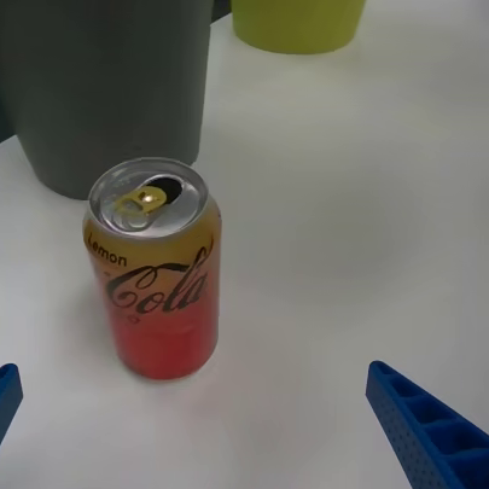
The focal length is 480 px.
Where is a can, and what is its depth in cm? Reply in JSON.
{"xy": [153, 245], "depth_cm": 20.2}
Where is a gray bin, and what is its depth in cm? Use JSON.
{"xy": [93, 15], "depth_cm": 27.4}
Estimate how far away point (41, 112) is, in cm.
33.2
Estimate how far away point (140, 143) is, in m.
0.361
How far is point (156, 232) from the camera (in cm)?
20.2
